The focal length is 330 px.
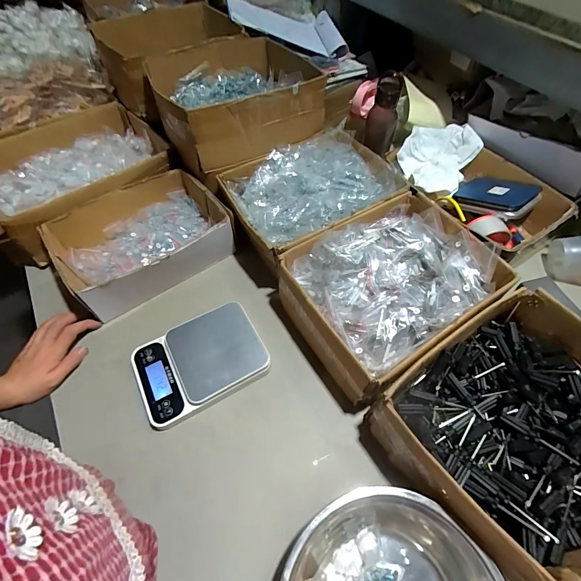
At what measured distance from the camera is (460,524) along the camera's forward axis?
376 millimetres

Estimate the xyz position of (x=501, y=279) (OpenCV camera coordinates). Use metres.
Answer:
(0.352, -0.019, 0.530)

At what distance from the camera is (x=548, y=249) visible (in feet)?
2.236

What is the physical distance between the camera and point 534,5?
1.766 ft

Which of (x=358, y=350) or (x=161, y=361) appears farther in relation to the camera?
(x=161, y=361)

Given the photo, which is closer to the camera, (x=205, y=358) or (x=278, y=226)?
(x=205, y=358)

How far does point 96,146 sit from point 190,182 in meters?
0.314

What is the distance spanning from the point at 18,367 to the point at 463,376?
69.7 cm

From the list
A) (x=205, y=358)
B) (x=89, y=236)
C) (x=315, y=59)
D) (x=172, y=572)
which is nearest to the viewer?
(x=172, y=572)

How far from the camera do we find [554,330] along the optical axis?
0.502m

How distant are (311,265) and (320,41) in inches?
30.85

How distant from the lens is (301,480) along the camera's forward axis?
1.563 ft

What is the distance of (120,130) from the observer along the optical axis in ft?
2.816

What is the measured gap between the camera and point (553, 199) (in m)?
0.646

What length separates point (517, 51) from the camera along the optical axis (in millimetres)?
595

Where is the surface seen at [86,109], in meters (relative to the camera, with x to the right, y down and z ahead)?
(-0.518, -0.461, 0.836)

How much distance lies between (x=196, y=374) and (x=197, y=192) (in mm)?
414

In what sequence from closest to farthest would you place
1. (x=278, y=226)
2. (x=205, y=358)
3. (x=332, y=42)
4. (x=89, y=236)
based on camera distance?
(x=205, y=358) → (x=278, y=226) → (x=89, y=236) → (x=332, y=42)

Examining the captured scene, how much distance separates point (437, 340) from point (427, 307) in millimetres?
63

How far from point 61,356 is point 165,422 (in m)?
0.227

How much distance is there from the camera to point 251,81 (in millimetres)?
751

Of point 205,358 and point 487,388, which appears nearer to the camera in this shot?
point 487,388

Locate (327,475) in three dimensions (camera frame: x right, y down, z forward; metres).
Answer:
(0.054, 0.266, 0.474)
